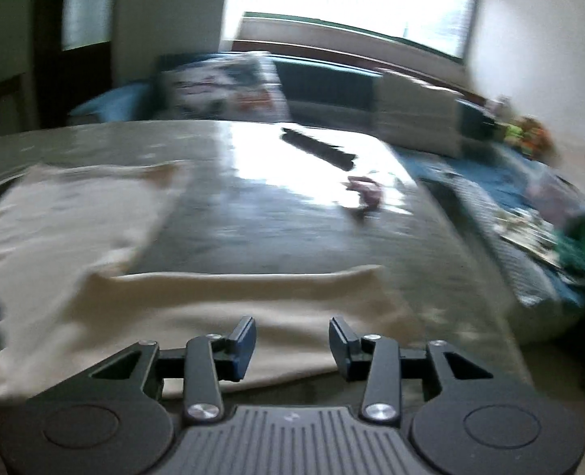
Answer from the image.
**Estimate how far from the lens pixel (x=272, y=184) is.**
roughly 36.9 cm

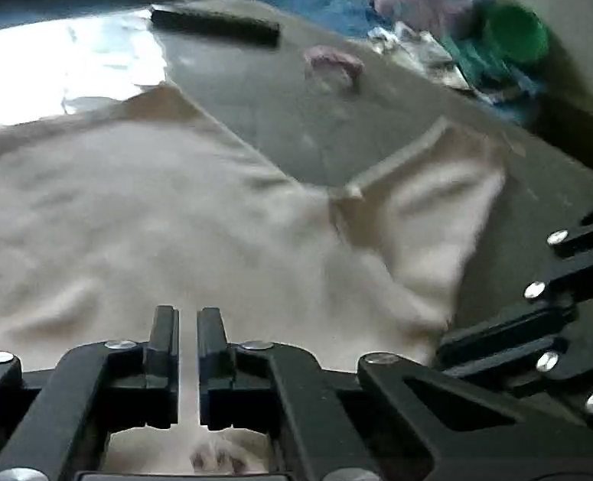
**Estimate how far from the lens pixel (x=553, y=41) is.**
roughly 180.0 cm

